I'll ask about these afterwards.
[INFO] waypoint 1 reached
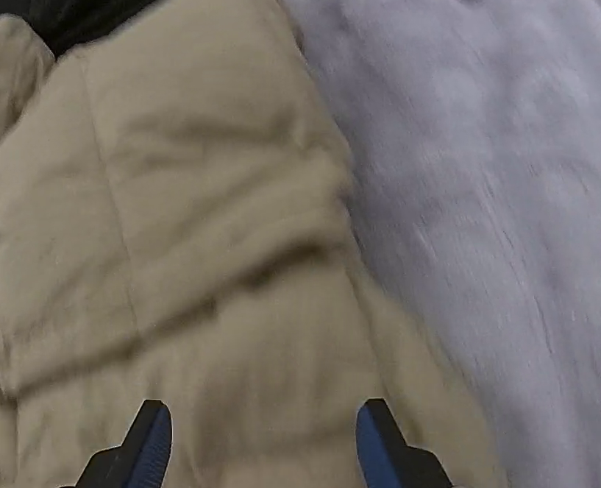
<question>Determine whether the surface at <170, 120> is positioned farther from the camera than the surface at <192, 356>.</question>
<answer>yes</answer>
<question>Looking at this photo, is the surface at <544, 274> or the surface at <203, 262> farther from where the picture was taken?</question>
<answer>the surface at <203, 262></answer>
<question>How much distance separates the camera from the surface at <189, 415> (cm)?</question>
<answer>14.5 cm</answer>
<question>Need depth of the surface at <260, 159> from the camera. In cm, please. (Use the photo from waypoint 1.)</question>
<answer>16.1 cm</answer>
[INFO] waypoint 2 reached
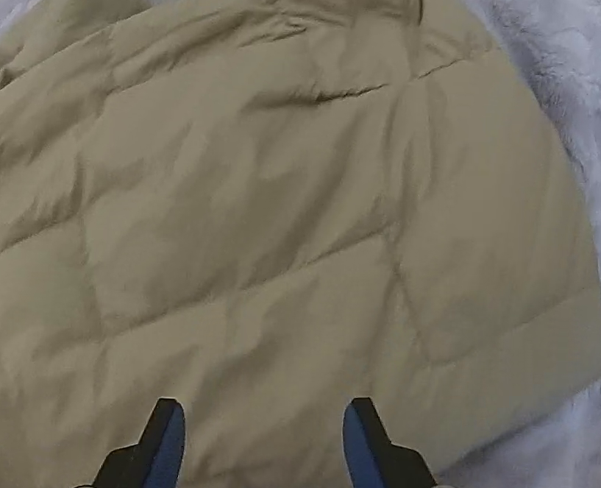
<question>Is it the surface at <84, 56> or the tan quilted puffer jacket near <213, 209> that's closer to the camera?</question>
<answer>the tan quilted puffer jacket near <213, 209></answer>
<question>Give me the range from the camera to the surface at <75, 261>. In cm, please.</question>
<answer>17.2 cm</answer>
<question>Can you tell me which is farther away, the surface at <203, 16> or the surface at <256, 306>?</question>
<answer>the surface at <203, 16></answer>
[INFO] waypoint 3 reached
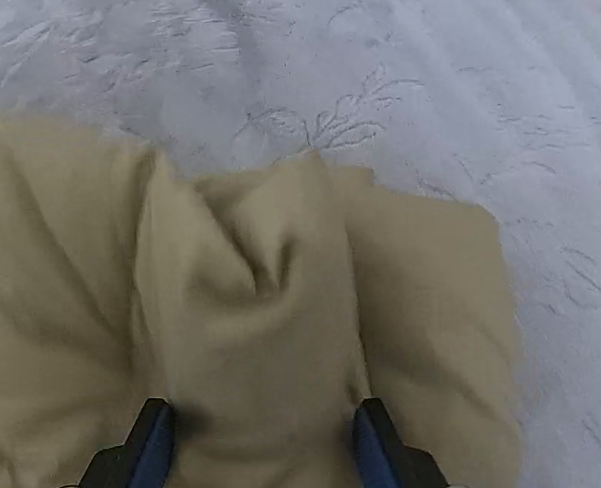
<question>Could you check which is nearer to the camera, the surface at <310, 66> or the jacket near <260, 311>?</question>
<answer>the jacket near <260, 311></answer>
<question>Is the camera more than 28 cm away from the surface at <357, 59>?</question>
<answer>no</answer>
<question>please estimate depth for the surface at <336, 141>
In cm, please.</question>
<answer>18.2 cm</answer>
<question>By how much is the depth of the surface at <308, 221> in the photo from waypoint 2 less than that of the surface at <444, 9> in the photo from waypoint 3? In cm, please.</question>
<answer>4.0 cm</answer>
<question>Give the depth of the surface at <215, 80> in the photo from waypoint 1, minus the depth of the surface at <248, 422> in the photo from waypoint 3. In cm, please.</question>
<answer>6.5 cm</answer>
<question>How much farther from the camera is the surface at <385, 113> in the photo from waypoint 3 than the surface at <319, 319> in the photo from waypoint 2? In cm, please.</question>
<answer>2.4 cm</answer>
